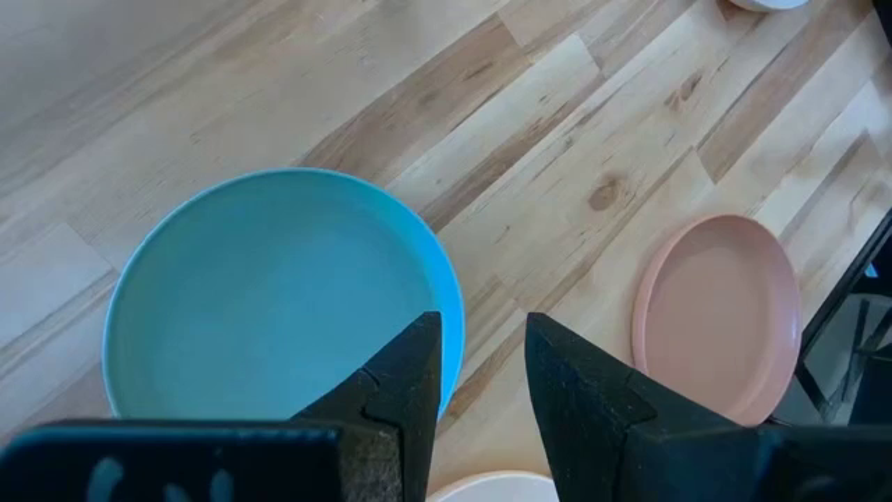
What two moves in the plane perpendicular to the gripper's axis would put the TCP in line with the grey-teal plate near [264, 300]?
left: 4.5 in; down: 2.2 in

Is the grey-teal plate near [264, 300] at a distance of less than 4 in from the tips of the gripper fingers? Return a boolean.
false

